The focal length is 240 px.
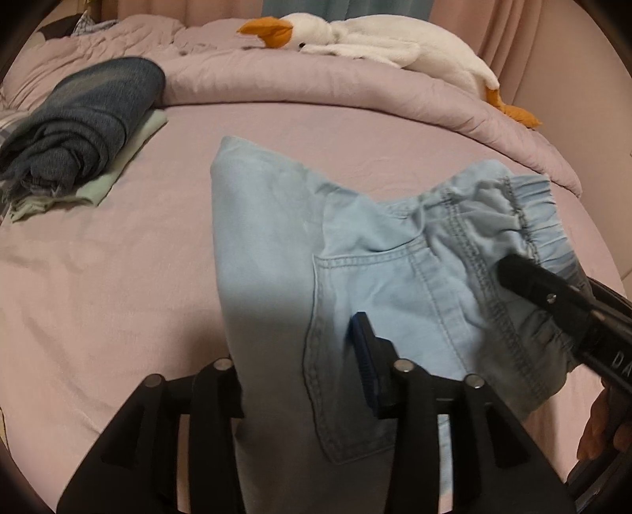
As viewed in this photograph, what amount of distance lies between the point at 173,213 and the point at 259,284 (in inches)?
4.72

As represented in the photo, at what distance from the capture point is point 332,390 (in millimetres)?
100

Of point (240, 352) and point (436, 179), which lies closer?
point (240, 352)

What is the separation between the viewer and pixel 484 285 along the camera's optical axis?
0.408 feet

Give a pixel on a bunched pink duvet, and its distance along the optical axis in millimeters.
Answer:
(316, 82), 290 millimeters

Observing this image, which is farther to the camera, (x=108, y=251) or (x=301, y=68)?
(x=301, y=68)

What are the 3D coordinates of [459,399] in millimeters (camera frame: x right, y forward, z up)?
(49, 63, -49)

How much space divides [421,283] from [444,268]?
20mm

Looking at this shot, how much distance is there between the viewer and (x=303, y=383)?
94mm

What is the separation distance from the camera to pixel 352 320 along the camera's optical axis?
11.6 centimetres

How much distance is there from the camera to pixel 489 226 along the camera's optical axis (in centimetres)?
12.7

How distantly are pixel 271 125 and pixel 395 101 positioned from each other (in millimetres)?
213

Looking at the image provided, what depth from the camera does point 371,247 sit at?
0.148 metres

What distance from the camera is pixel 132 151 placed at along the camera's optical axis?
0.199 meters

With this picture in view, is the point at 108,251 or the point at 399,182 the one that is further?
the point at 399,182

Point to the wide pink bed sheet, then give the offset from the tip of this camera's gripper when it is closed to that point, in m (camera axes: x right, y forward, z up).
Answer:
(118, 276), offset (-0.139, -0.003, 0.022)

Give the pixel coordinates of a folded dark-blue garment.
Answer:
[91,115]

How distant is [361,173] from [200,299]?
0.182 metres

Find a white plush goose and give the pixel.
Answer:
[375,40]

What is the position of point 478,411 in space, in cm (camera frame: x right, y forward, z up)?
(5.0, 5.1, -4.7)

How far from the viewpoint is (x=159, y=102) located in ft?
0.865
